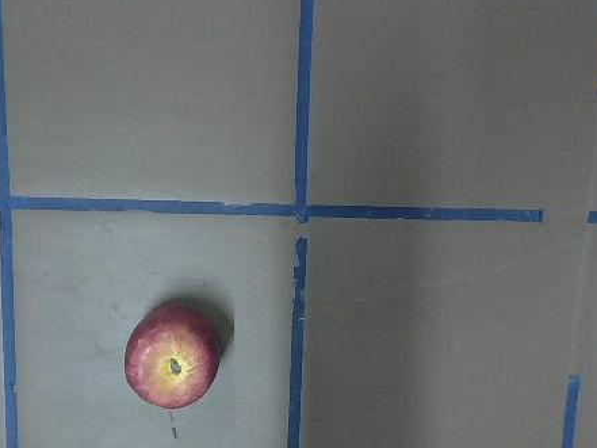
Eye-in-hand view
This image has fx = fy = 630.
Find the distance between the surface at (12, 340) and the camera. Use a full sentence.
From the lens, the surface at (12, 340) is about 51.1cm away.
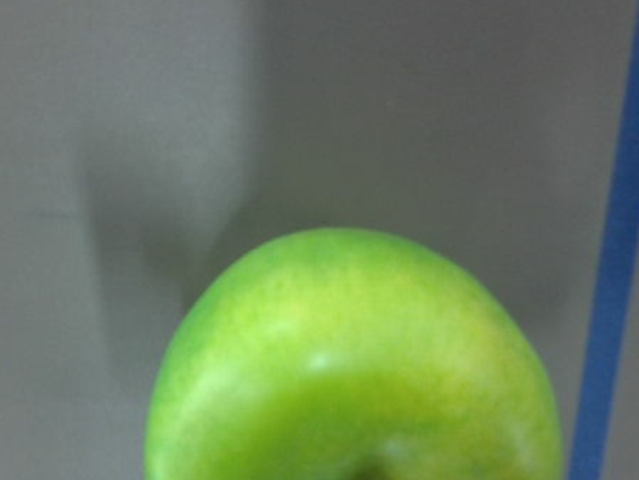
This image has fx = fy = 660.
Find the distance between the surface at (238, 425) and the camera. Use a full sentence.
From the lens, the surface at (238, 425) is about 11.4cm away.
